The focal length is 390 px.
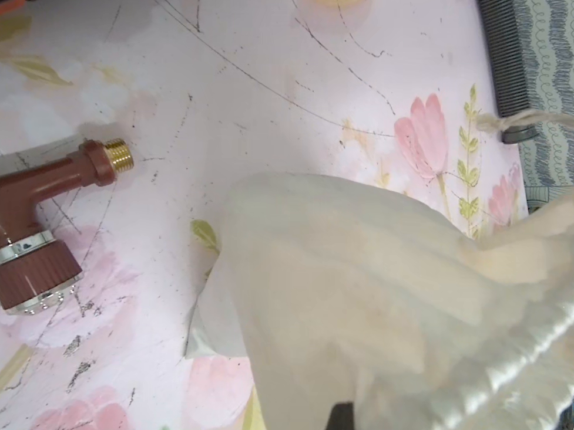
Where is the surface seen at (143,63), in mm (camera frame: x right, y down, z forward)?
(-98, -102, 300)

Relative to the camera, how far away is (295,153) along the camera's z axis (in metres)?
0.37

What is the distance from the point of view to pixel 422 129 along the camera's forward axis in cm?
47.5

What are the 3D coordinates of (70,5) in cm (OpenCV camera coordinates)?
(-13.3, -12.6, 27.7)

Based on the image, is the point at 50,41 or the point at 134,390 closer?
the point at 50,41

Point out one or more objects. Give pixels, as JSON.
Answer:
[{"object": "cord", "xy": [569, 122]}]

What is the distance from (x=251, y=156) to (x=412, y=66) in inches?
9.73

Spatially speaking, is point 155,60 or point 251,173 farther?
point 251,173

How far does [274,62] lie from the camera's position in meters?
0.36

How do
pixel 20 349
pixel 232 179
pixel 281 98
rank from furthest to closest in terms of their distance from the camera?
pixel 281 98 > pixel 232 179 > pixel 20 349

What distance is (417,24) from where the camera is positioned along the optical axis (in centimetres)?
46.6

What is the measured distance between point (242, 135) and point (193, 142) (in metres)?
0.04

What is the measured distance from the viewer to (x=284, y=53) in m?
0.36

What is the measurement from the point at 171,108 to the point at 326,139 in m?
0.15

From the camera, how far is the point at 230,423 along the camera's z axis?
0.34 metres

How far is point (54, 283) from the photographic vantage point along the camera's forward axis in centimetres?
24.3

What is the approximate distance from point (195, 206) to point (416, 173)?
0.901ft

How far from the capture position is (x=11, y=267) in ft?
0.78
